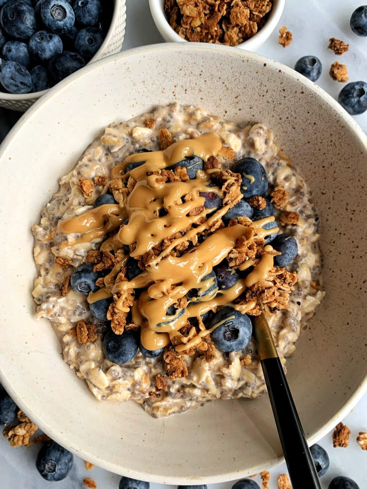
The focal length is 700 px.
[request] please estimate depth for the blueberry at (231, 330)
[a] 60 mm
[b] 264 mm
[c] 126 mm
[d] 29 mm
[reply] [b]
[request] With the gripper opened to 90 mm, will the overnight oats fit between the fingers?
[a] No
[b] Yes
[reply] [a]
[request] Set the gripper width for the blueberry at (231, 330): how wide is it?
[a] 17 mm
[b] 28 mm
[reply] [a]
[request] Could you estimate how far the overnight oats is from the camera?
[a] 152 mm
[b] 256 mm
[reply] [b]
